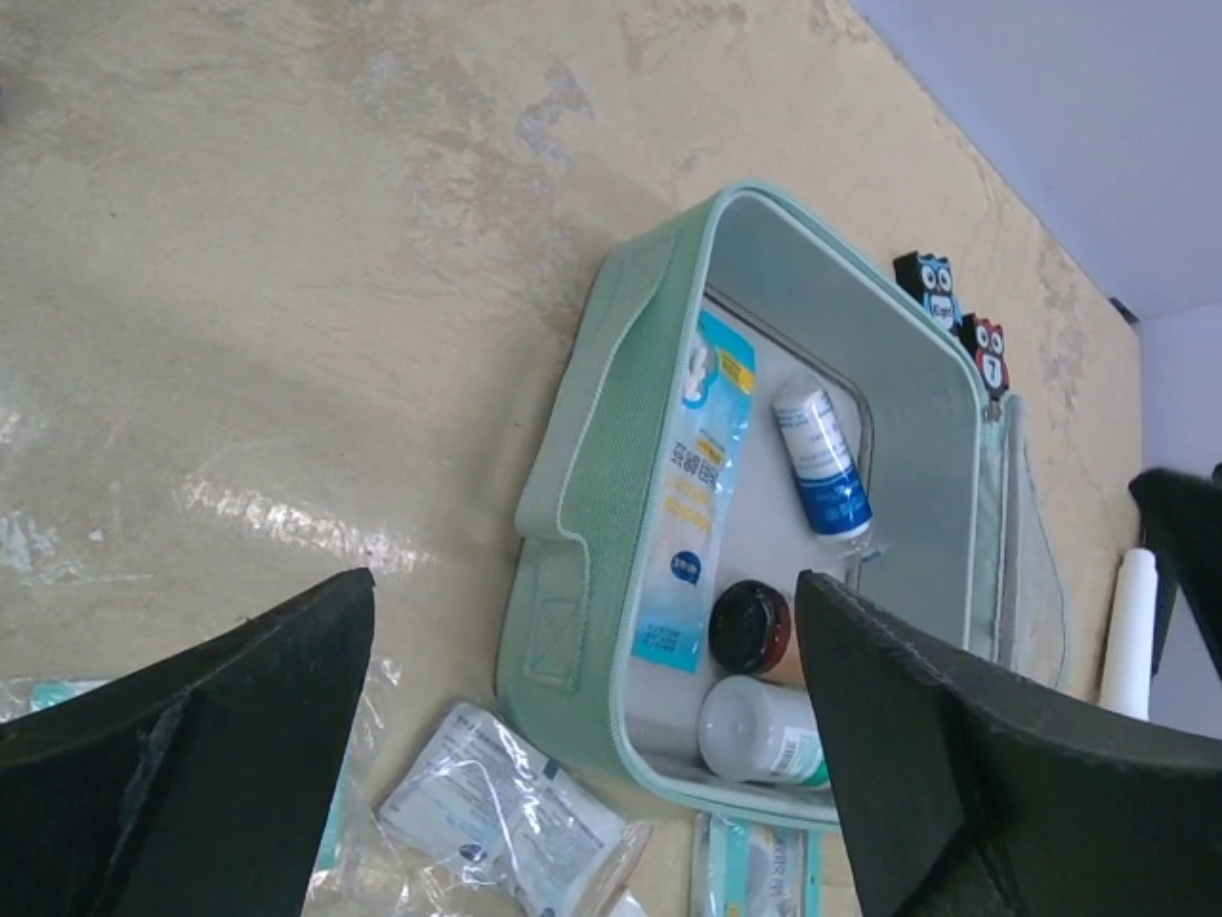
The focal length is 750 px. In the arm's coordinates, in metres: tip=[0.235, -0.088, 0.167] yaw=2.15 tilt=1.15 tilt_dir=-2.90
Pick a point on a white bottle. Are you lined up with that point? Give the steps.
White bottle: pixel (764, 736)
Where the gripper would land if lowered vertically: (342, 597)
Offset right in the picture ~ 0.171 m
Offset up in the picture ~ -0.058 m
Picture right, in the arm's axes = (cos(yaw), sin(yaw)) = (cos(2.15), sin(2.15)) = (-0.547, 0.837)
Picture up, in the arm's axes = (-sin(yaw), cos(yaw)) = (-0.837, -0.547)
Move = offset right * picture right + offset up * picture up = 0.171 * (-0.547, 0.837) + (-0.058) * (-0.837, -0.547) = (-0.045, 0.175) m
Goal = tip + move = (0.235, -0.088) + (-0.045, 0.175) = (0.190, 0.087) m
Length of the move = sqrt((-0.045)**2 + 0.175**2) = 0.181 m
Lined up (within 0.02 m)? 0.181 >= 0.02, so no
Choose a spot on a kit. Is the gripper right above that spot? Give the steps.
Kit: pixel (573, 459)
Where the gripper would land if lowered vertically: (342, 597)
Offset right in the picture ~ 0.059 m
Offset up in the picture ~ 0.049 m
Picture right, in the arm's axes = (cos(yaw), sin(yaw)) = (cos(2.15), sin(2.15)) = (-0.547, 0.837)
Picture up, in the arm's axes = (-sin(yaw), cos(yaw)) = (-0.837, -0.547)
Move = offset right * picture right + offset up * picture up = 0.059 * (-0.547, 0.837) + 0.049 * (-0.837, -0.547) = (-0.073, 0.023) m
Goal = tip + move = (0.235, -0.088) + (-0.073, 0.023) = (0.162, -0.065) m
Length of the move = sqrt((-0.073)**2 + 0.023**2) = 0.077 m
Lined up (within 0.02 m)? 0.077 >= 0.02, so no
